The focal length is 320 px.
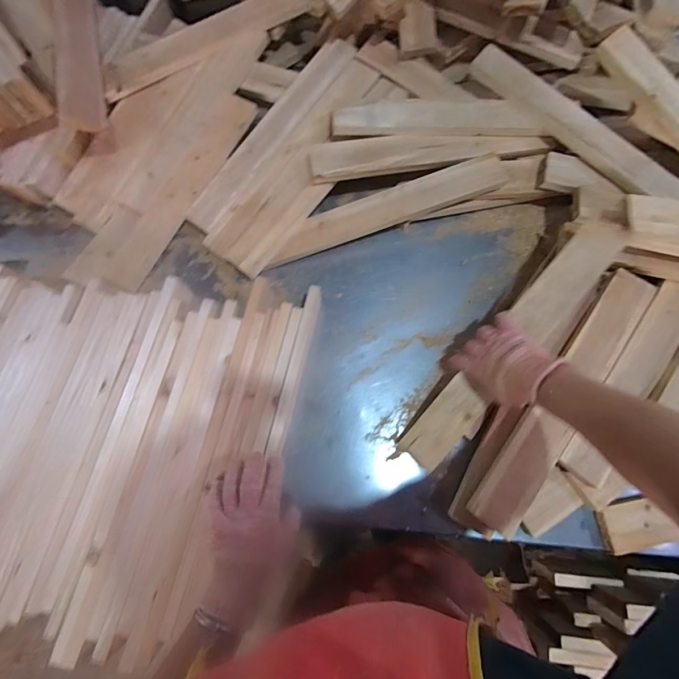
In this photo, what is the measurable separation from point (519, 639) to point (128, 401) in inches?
26.42

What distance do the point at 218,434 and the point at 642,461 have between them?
1.681 ft

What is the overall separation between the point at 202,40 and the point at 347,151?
1.408 feet

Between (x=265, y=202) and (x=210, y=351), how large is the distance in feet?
1.056

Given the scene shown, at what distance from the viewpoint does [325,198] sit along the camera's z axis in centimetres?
65.8

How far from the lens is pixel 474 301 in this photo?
2.117 ft

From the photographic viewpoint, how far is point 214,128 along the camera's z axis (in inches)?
27.05

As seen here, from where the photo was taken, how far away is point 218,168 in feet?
2.209

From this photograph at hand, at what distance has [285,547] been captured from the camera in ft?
1.407

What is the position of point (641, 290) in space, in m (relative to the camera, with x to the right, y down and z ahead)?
(0.535, -0.087, 0.574)

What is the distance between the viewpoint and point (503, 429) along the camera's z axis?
53.8 cm

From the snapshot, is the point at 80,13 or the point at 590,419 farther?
the point at 80,13

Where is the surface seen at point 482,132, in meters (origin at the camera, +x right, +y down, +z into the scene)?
(0.284, -0.412, 0.644)

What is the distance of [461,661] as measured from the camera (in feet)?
0.678

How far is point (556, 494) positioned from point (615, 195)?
55.9 cm

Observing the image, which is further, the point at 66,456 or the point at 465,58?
the point at 465,58

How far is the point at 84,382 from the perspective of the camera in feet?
1.752

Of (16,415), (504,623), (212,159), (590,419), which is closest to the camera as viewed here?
(590,419)

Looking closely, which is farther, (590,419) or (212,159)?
(212,159)

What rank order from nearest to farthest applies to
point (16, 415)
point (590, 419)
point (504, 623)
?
point (590, 419) → point (504, 623) → point (16, 415)

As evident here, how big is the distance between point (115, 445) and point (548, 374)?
0.631m

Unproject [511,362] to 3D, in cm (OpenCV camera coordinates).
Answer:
(23.9, 3.2, 44.9)

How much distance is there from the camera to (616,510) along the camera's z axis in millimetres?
523
